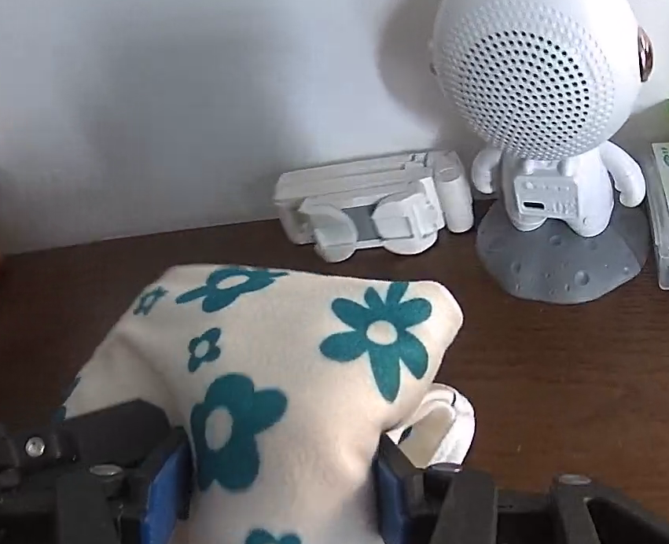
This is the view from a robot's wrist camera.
[request] Can you tell me whether point (23, 201) or point (630, 177) is closer to the camera?
A. point (23, 201) B. point (630, 177)
[reply] B
[request] What's the z-distance of point (241, 178) from the camera?
A. 7 in B. 13 in C. 4 in D. 24 in
[reply] B
[request] is the camera less than 15 in away from point (630, 411)
A. No B. Yes
[reply] B
[request] I need to know which of point (404, 30) and point (16, 416) is farther from the camera.
A. point (404, 30) B. point (16, 416)
[reply] B
[request] depth of point (660, 40)
A. 6 in B. 9 in C. 4 in D. 2 in
[reply] B
